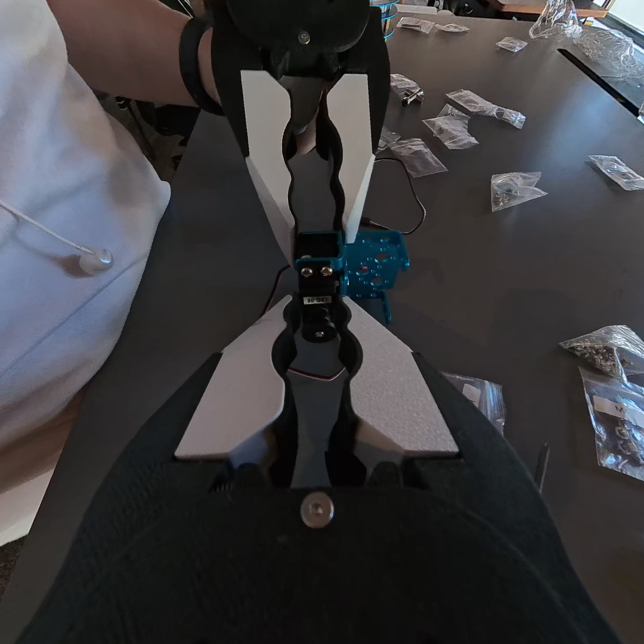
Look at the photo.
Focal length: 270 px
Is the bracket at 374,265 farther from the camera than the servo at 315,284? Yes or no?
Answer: Yes.
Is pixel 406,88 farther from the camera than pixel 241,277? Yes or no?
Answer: Yes.
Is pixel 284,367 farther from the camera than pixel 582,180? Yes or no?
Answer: No.
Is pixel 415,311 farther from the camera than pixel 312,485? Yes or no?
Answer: Yes.
